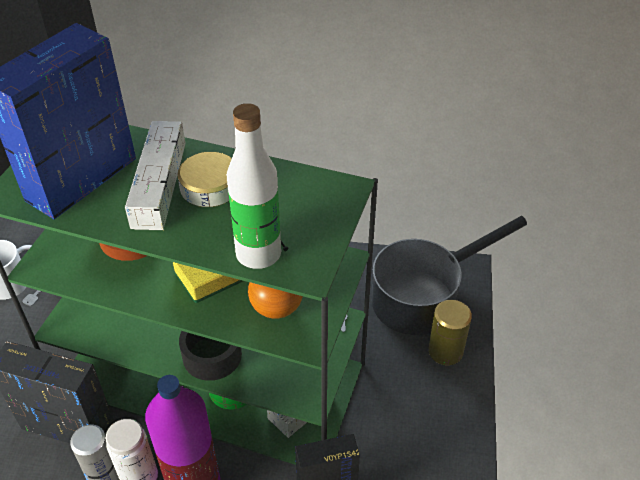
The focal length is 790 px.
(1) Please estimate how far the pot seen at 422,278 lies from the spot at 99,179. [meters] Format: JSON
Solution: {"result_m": 0.74}
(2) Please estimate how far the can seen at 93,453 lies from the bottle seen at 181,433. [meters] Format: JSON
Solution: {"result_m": 0.19}
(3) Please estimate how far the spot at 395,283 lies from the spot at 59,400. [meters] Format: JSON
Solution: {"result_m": 0.69}
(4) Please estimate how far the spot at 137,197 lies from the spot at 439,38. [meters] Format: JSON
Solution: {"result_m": 2.94}
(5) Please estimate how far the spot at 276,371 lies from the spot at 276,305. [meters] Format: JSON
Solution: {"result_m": 0.21}
